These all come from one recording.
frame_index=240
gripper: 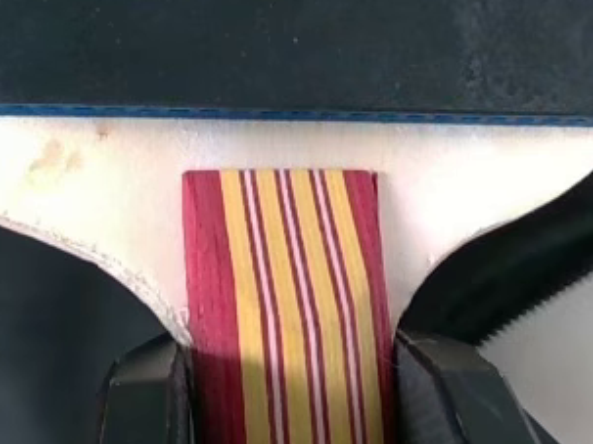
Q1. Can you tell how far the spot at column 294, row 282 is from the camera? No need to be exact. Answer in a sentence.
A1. The photo places the spot at column 294, row 282 at a depth of 9 cm.

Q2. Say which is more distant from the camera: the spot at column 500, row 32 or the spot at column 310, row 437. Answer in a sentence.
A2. Between the spot at column 500, row 32 and the spot at column 310, row 437, the greater distance from the camera belongs to the spot at column 500, row 32.

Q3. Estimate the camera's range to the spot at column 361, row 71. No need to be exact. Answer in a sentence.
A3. The scene depth at the spot at column 361, row 71 is 10 cm.

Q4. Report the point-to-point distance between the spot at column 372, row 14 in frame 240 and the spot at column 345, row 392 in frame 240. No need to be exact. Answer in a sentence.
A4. Taking depth into account, the spot at column 372, row 14 in frame 240 and the spot at column 345, row 392 in frame 240 are 5 cm apart.

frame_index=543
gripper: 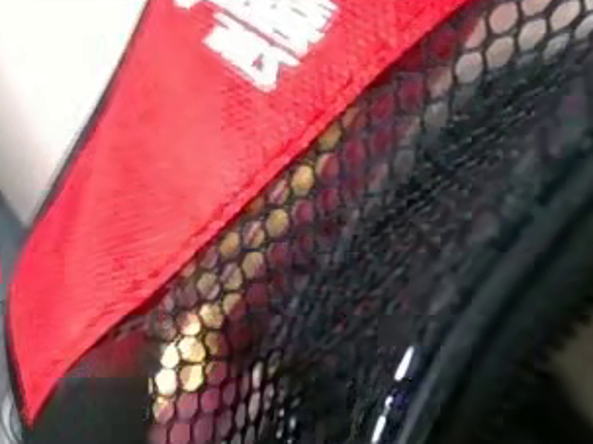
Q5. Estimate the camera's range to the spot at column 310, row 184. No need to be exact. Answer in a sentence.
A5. Looking through the camera, the spot at column 310, row 184 is about 11 cm away.

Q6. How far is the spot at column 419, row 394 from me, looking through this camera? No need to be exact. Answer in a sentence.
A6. The depth of the spot at column 419, row 394 is 7 cm.

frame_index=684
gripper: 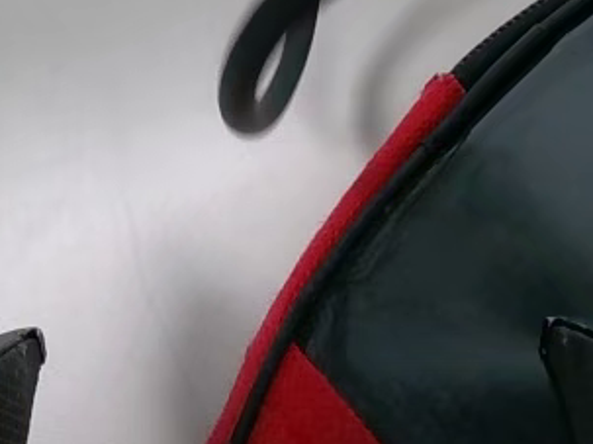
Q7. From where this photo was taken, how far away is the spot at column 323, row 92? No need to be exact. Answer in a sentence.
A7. From the look of it, the spot at column 323, row 92 is 15 cm from the camera.

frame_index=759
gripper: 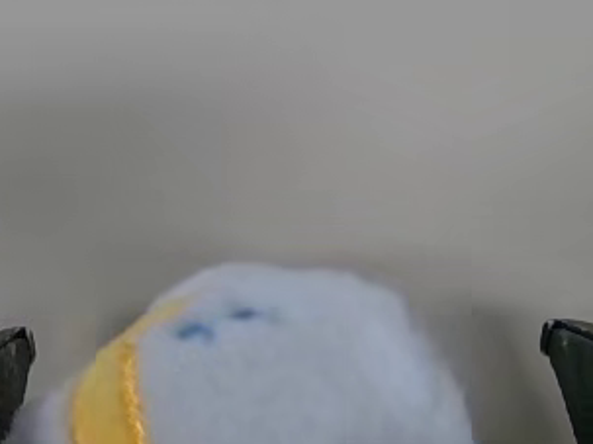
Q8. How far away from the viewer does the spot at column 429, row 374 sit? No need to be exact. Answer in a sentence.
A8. The z-distance from the camera to the spot at column 429, row 374 is 8 cm.

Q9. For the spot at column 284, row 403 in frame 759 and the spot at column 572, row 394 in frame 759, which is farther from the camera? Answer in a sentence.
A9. From the camera's viewpoint, the farther of the spot at column 284, row 403 in frame 759 and the spot at column 572, row 394 in frame 759 is the spot at column 572, row 394 in frame 759.

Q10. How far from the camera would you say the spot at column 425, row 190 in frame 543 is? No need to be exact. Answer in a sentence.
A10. The distance between the camera and the spot at column 425, row 190 in frame 543 comes out to 9 cm.

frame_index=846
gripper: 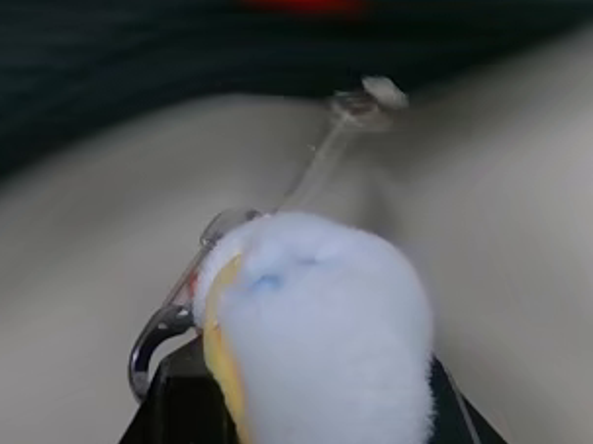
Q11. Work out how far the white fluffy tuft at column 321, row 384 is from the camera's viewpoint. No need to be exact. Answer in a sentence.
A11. In camera coordinates, the white fluffy tuft at column 321, row 384 has a depth of 6 cm.

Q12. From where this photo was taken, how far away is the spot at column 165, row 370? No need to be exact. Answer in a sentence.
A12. The spot at column 165, row 370 is at a depth of 8 cm.

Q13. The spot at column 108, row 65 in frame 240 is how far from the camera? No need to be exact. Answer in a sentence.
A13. Relative to the camera, the spot at column 108, row 65 in frame 240 sits at a depth of 9 cm.

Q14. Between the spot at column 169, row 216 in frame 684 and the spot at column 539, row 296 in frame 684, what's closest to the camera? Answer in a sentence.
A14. Between the spot at column 169, row 216 in frame 684 and the spot at column 539, row 296 in frame 684, the one closer to the camera is the spot at column 539, row 296 in frame 684.

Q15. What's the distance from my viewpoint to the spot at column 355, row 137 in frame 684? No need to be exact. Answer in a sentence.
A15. The range from the camera to the spot at column 355, row 137 in frame 684 is 14 cm.

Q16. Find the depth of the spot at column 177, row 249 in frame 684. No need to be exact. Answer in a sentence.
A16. The spot at column 177, row 249 in frame 684 is at a depth of 14 cm.

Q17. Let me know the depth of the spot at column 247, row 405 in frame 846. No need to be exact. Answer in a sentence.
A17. The spot at column 247, row 405 in frame 846 has a depth from the camera of 7 cm.

